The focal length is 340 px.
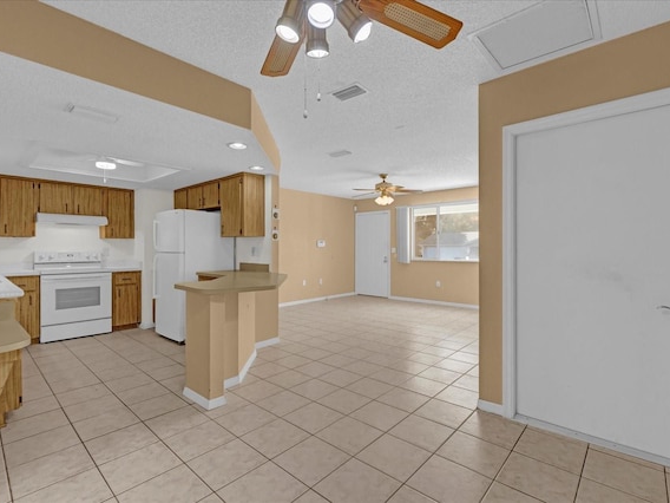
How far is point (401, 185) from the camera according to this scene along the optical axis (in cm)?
691

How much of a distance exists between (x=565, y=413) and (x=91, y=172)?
5.79 m

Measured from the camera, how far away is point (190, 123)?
2.60 m

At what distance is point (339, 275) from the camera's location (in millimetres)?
8531

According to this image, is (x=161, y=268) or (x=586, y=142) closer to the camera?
(x=586, y=142)

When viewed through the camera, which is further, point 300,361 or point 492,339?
point 300,361

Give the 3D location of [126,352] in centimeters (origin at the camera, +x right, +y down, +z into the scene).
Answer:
(-250, 121, 415)

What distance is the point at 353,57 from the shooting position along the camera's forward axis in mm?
2183

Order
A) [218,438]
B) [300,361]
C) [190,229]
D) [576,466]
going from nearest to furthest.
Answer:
[576,466]
[218,438]
[300,361]
[190,229]

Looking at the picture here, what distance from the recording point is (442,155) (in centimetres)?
452

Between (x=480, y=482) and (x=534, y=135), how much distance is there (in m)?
2.27

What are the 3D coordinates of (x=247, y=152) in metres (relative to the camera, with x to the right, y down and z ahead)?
(-0.87, -0.98, 3.39)

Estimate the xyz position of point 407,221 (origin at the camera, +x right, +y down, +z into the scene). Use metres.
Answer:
(1.69, -0.70, 7.87)

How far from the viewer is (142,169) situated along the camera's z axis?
492cm

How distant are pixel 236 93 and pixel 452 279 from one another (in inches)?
233

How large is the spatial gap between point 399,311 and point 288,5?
6114 mm

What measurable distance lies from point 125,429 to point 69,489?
2.01 feet

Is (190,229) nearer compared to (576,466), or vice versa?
(576,466)

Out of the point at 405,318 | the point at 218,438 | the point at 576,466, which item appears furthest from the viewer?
the point at 405,318

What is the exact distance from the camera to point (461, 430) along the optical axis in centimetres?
237

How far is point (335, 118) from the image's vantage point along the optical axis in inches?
125

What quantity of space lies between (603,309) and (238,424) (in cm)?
261

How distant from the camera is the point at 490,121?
258 centimetres
